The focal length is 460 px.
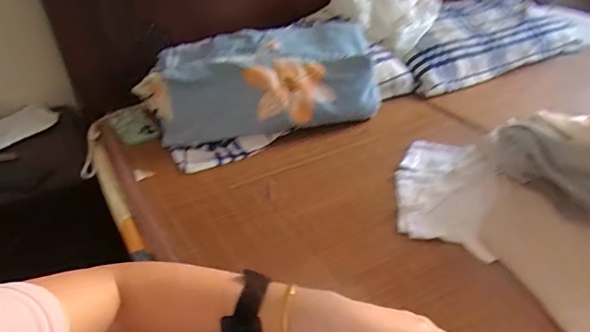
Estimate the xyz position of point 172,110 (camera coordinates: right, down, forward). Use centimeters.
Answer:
(-25.8, -11.7, 100.0)

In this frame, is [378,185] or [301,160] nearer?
[378,185]

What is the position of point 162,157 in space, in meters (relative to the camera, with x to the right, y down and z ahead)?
(-0.276, -0.016, 0.978)

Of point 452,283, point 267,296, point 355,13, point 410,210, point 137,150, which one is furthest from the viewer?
point 355,13

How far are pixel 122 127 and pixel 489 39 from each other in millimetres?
981

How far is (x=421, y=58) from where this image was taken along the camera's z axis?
120.2 cm

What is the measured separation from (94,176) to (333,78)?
538 millimetres

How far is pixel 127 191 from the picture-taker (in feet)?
2.888

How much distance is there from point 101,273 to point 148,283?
0.043 meters

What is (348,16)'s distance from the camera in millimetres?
1233

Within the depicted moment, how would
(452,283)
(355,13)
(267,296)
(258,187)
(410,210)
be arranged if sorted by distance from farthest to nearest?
(355,13)
(258,187)
(410,210)
(452,283)
(267,296)

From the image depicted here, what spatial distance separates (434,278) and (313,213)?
251 mm

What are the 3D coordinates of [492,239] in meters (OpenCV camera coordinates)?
(0.313, 0.116, 0.709)

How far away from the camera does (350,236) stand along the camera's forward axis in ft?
2.471

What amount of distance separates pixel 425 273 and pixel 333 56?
58.9cm

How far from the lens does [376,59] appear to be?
1143mm

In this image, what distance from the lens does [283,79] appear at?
3.242ft

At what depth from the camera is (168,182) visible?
91.3cm

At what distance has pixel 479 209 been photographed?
0.767 meters

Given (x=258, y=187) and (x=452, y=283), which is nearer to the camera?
(x=452, y=283)

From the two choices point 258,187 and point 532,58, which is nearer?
point 258,187

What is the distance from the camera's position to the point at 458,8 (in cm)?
136.8

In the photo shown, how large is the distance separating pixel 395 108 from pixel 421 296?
22.55 inches
